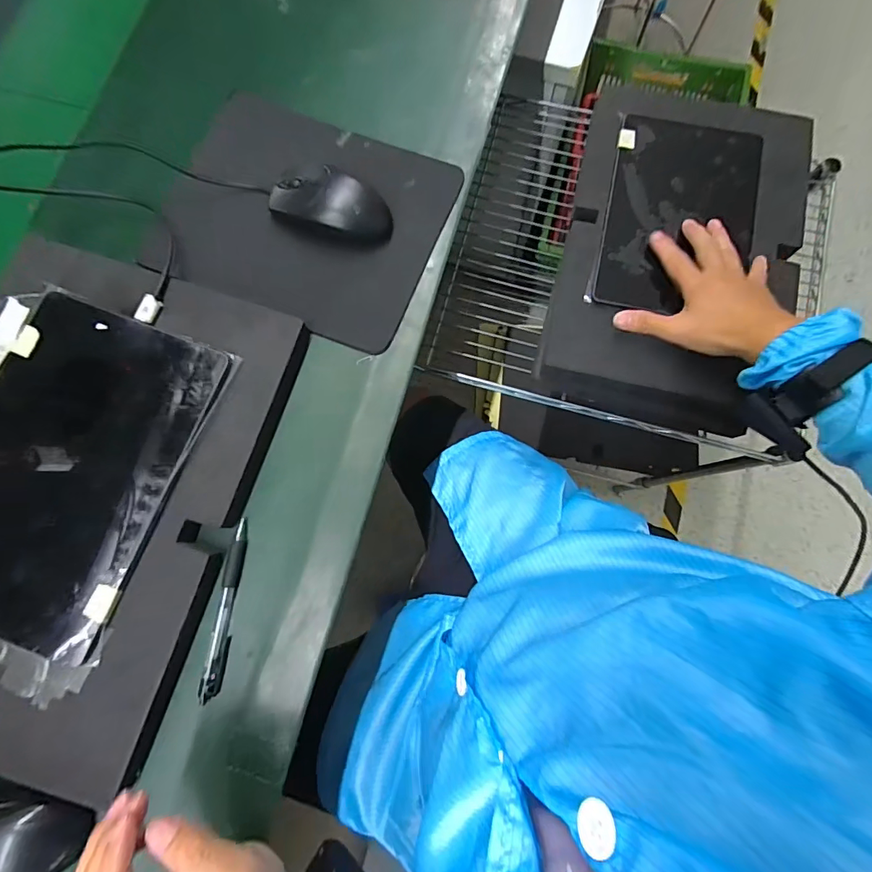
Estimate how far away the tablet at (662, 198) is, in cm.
51.7
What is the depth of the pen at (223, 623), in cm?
36.1
